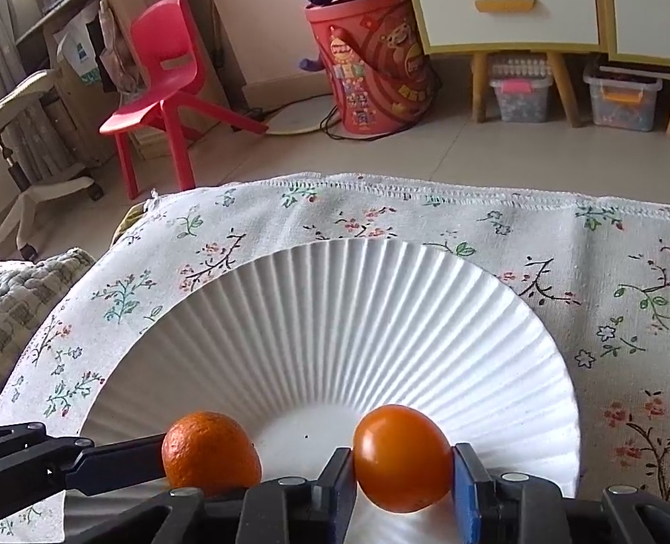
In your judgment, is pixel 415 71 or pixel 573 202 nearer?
pixel 573 202

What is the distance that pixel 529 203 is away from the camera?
28.3 centimetres

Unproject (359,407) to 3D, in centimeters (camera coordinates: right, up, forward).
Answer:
(1.0, -5.7, 20.4)

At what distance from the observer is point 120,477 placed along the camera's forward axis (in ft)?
0.548

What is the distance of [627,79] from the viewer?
0.845 metres

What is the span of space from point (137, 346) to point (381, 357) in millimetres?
122

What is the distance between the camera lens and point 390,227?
29.9 cm

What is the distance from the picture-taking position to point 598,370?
186mm

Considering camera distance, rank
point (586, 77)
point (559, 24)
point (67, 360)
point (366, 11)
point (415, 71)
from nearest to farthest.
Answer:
point (67, 360), point (559, 24), point (586, 77), point (366, 11), point (415, 71)

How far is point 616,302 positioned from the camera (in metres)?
0.208

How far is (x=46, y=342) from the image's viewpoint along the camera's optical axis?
328mm

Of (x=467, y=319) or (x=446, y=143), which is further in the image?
(x=446, y=143)

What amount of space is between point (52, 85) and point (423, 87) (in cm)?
125.2

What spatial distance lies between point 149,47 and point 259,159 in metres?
0.519

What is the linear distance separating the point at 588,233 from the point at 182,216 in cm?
28.5

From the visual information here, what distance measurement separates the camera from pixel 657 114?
2.845 ft

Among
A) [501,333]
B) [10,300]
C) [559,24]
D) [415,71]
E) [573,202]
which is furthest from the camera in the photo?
[415,71]

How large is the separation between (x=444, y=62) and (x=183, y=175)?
2.296 ft

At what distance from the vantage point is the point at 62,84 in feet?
5.363

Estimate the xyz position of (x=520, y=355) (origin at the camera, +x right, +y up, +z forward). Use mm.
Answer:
(66, -29, 167)

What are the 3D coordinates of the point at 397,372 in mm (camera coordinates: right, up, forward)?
(26, -42, 202)

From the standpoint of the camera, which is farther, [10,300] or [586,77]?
[586,77]

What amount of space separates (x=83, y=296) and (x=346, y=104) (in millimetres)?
948
